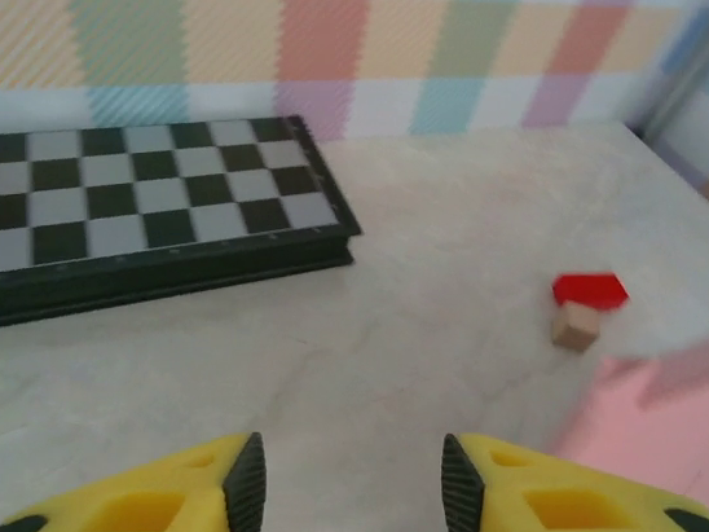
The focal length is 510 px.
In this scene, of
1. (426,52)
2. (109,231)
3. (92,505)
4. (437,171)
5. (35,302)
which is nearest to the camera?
(92,505)

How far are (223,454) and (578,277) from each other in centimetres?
47.5

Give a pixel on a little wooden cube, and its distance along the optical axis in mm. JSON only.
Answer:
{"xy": [576, 328], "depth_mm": 441}

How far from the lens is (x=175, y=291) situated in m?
0.412

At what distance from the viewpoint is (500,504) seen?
64 mm

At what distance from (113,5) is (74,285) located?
228mm

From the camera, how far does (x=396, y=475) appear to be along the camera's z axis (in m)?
0.356

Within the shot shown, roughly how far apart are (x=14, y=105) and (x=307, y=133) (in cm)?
26.3

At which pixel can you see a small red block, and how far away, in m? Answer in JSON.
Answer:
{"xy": [590, 293], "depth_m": 0.482}

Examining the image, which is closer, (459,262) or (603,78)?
(459,262)

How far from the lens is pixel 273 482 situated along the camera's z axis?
0.336 meters

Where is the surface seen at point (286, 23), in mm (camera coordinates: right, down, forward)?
(-63, -226, 472)

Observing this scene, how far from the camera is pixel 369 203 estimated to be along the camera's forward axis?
0.537 meters

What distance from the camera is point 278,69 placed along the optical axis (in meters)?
0.503

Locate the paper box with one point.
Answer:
(681,423)

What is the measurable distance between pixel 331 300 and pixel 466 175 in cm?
26.1

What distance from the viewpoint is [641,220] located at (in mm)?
616

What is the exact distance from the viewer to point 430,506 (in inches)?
13.63

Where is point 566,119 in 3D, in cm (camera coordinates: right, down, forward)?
(30.3, -20.9, 72.9)

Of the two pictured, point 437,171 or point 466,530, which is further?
point 437,171
